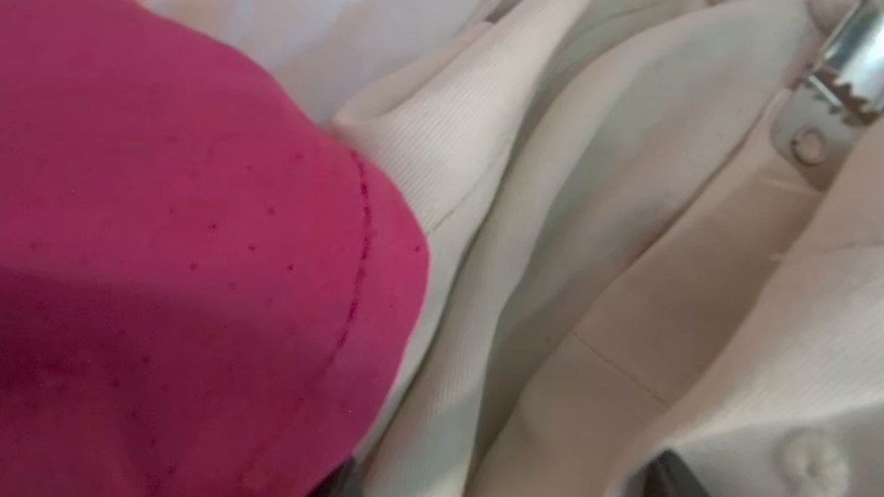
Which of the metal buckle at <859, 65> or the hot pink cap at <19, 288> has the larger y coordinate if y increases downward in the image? the hot pink cap
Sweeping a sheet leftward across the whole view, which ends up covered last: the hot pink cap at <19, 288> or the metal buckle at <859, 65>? the hot pink cap
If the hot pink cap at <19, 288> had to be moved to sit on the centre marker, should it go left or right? right
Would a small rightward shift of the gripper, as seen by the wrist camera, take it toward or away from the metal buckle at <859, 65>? toward
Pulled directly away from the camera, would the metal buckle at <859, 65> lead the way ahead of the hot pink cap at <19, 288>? yes
